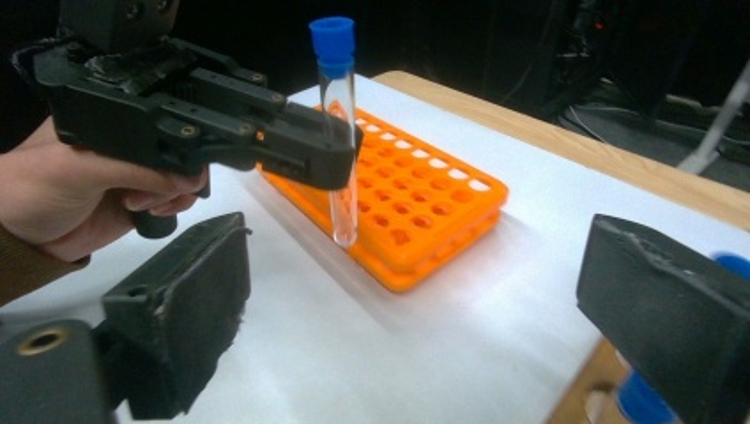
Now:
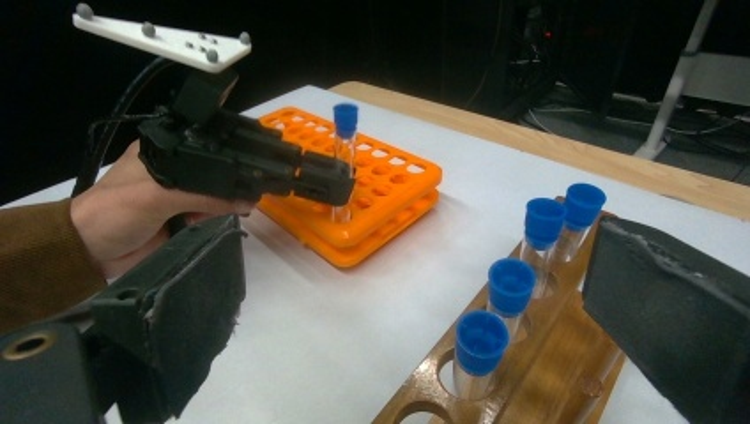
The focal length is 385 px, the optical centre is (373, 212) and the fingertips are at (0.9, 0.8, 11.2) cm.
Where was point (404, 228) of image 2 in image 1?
[461, 250]
